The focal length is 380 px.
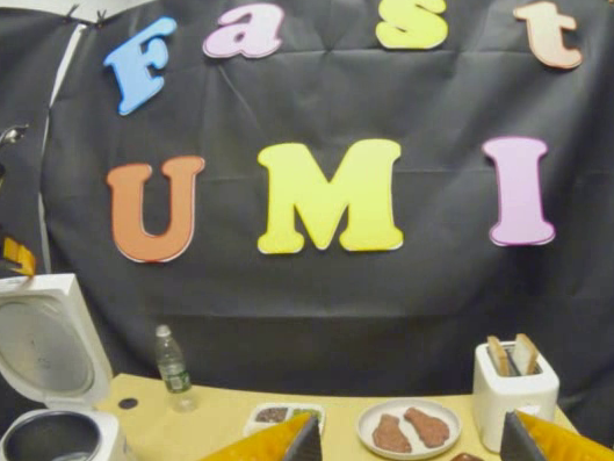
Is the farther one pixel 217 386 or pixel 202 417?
pixel 217 386

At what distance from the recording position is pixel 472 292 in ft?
2.694

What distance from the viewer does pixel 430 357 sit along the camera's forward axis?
0.840 metres

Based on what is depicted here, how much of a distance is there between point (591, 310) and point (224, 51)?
4.352ft

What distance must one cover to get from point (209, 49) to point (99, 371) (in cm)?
97.0

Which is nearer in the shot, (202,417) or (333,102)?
(202,417)

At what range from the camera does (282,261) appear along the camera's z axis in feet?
3.081

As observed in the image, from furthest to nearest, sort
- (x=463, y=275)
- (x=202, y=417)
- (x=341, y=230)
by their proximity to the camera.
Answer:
(x=341, y=230) > (x=463, y=275) > (x=202, y=417)

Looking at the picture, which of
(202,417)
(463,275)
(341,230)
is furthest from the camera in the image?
(341,230)

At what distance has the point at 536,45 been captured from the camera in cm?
81.5

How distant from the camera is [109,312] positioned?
3.240ft

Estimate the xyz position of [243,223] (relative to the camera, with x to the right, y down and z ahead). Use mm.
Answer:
(-167, -23, 961)

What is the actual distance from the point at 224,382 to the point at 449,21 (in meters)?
1.326

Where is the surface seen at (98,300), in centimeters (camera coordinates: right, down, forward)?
(-66.0, 20.5, 99.1)

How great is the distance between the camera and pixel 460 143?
85.9 cm

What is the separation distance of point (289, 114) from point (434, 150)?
0.391m

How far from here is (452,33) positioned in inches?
34.39

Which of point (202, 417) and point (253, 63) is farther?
point (253, 63)

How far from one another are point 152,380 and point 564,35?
1.688 metres

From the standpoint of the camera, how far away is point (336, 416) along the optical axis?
2.282ft

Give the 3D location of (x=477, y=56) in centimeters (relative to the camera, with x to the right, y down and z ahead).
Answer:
(42.7, -57.3, 85.7)

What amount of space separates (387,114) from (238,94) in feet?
1.361

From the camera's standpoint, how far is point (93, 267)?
3.271 feet
